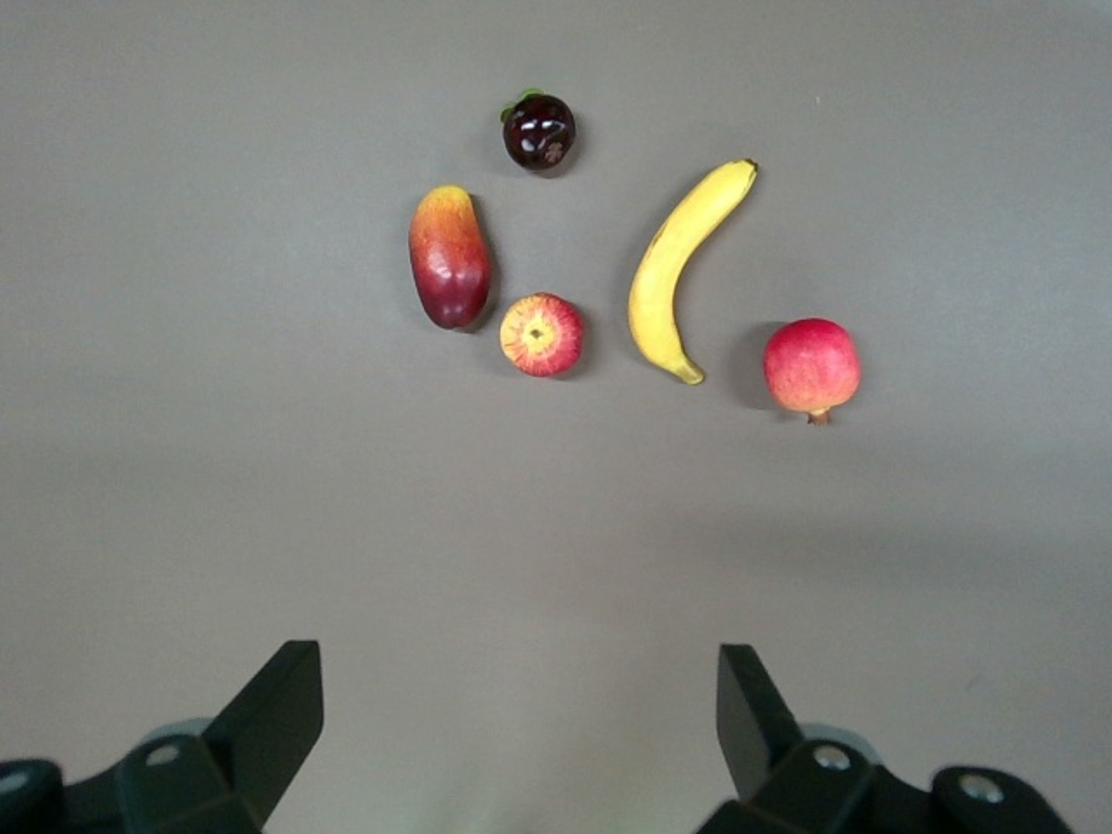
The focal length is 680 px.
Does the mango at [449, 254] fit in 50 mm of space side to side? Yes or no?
No
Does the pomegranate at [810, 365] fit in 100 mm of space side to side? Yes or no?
Yes
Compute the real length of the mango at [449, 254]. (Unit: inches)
Probably 4.6 in.
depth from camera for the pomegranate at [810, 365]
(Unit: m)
0.526 m or so.
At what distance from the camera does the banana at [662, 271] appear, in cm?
I'd estimate 55.9 cm.
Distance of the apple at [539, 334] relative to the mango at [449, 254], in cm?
Looks like 10.3 cm.
